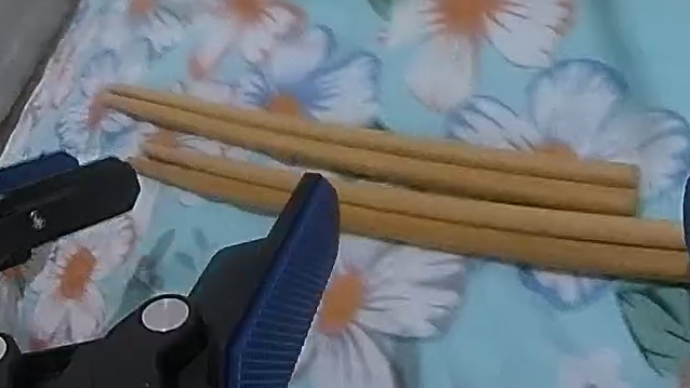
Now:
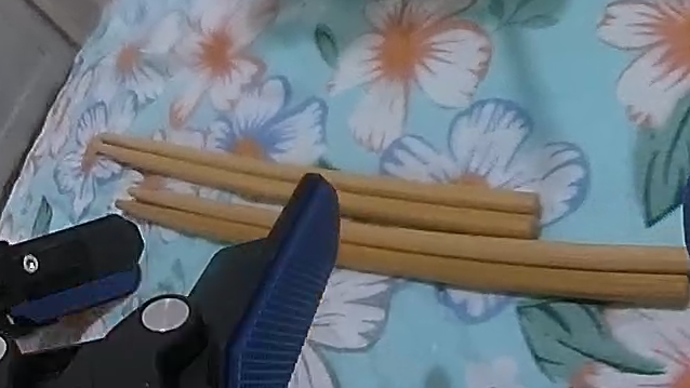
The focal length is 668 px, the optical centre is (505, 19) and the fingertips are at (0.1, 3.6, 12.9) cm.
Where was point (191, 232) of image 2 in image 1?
[216, 197]
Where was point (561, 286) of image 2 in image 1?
[666, 270]
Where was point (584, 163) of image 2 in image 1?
[688, 133]
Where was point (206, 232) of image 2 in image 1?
[234, 198]
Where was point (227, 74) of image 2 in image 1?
[259, 22]
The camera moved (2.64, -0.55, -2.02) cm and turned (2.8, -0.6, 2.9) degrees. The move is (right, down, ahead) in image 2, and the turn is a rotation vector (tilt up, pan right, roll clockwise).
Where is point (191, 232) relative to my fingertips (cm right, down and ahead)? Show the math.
Same point in image 1: (216, 197)
Lens distortion: too large to triangulate
Estimated depth ≈ 21.7 cm
Right of the camera ≈ -11.5 cm
Down from the camera ≈ 7.9 cm
From the fingertips = (right, down, depth) - fingertips = (-11.5, 7.9, 21.7) - (0.1, 3.6, 12.9) = (-11.6, 4.3, 8.8) cm
Between the fingers? no
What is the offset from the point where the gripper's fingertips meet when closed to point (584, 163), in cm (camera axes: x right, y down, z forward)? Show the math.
Same point in image 1: (688, 133)
Lens distortion: small
Without the rotation = (688, 133) rotated by (-2.8, 0.6, -2.9) degrees = (704, 158)
Parallax in x = 704 - 584 = 120 px
Pixels from centre = 704 - 505 = 199 px
Depth = (focal length × move right - pixels from centre × move ahead) / parallax = (668 × 2.64 - 199 × (-2.02)) / 120 = (1763.52 - (-401.98)) / 120 = 2165.5 / 120 = 18.0 cm
Right of the camera = (x - centre x) × depth / focal length = (584 - 505) × 18.0 / 668 = 2.1 cm
Down from the camera = (y - centre y) × depth / focal length = (163 - 19) × 18.0 / 668 = 3.9 cm
From the fingertips = (right, down, depth) - fingertips = (2.1, 3.9, 18.0) - (0.1, 3.6, 12.9) = (2.0, 0.3, 5.1) cm
Between the fingers? no
